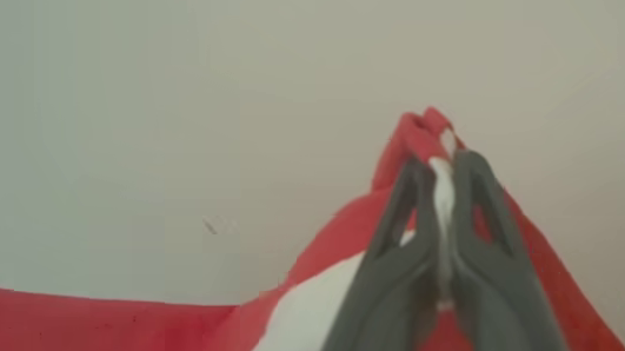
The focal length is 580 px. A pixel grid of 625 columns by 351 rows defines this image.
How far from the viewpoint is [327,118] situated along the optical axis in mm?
356

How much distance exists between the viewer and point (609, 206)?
23.2 cm

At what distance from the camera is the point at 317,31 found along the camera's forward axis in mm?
377

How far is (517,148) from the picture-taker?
0.247m

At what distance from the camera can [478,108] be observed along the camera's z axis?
252mm

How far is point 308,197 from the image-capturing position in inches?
14.45

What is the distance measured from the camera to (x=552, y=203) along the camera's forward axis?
248mm

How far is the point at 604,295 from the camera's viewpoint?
0.253 m

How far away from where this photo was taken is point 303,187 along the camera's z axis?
0.367 meters
